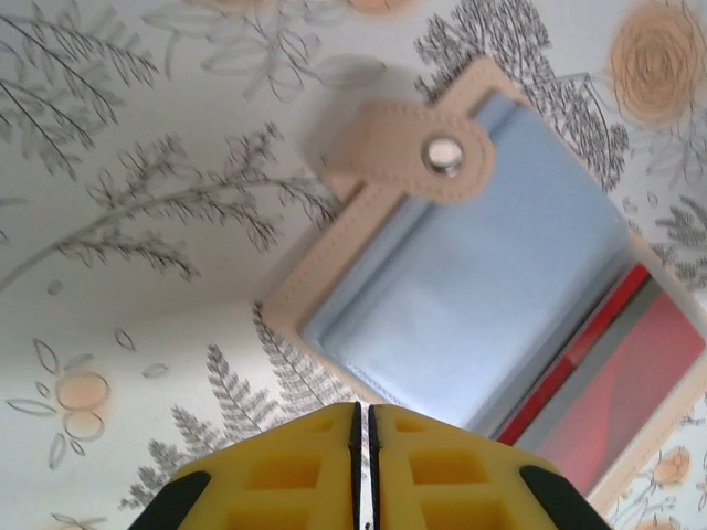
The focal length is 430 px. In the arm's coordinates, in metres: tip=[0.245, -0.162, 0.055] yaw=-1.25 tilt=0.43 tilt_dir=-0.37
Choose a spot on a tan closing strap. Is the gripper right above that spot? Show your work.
Tan closing strap: at (379, 151)
Spot straight below the gripper: (330, 366)
Offset right in the picture ~ 0.012 m
Offset up in the picture ~ 0.060 m
Picture right, in the arm's axes = (cos(yaw), sin(yaw)) = (cos(-1.25), sin(-1.25)) = (0.315, -0.949)
Picture up, in the arm's axes = (-sin(yaw), cos(yaw)) = (0.949, 0.315)
Move = offset right * picture right + offset up * picture up = 0.012 * (0.315, -0.949) + 0.060 * (0.949, 0.315) = (0.061, 0.008) m
Target = tip + move = (0.245, -0.162) + (0.061, 0.008) = (0.306, -0.154) m
Length of the move = sqrt(0.061**2 + 0.008**2) = 0.062 m
Lined up (within 0.02 m)? 0.062 >= 0.02, so no
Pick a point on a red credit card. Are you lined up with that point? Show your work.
Red credit card: at (636, 347)
Spot straight below the gripper: (330, 366)
Offset right in the picture ~ 0.113 m
Offset up in the picture ~ -0.006 m (measured in the arm's xy plane; from this camera angle, the point appears above the landing spot)
Picture right, in the arm's axes = (cos(yaw), sin(yaw)) = (cos(-1.25), sin(-1.25)) = (0.315, -0.949)
Picture up, in the arm's axes = (-sin(yaw), cos(yaw)) = (0.949, 0.315)
Move = offset right * picture right + offset up * picture up = 0.113 * (0.315, -0.949) + (-0.006) * (0.949, 0.315) = (0.030, -0.109) m
Target = tip + move = (0.245, -0.162) + (0.030, -0.109) = (0.275, -0.271) m
Length of the move = sqrt(0.030**2 + (-0.109)**2) = 0.113 m
Lined up (within 0.02 m)? 0.113 >= 0.02, so no
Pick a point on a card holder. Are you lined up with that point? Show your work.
Card holder: at (445, 287)
Spot straight below the gripper: (330, 366)
Offset right in the picture ~ 0.036 m
Offset up in the picture ~ 0.022 m
Picture right, in the arm's axes = (cos(yaw), sin(yaw)) = (cos(-1.25), sin(-1.25)) = (0.315, -0.949)
Picture up, in the arm's axes = (-sin(yaw), cos(yaw)) = (0.949, 0.315)
Move = offset right * picture right + offset up * picture up = 0.036 * (0.315, -0.949) + 0.022 * (0.949, 0.315) = (0.032, -0.027) m
Target = tip + move = (0.245, -0.162) + (0.032, -0.027) = (0.277, -0.189) m
Length of the move = sqrt(0.032**2 + (-0.027)**2) = 0.042 m
Lined up (within 0.02 m)? 0.042 >= 0.02, so no
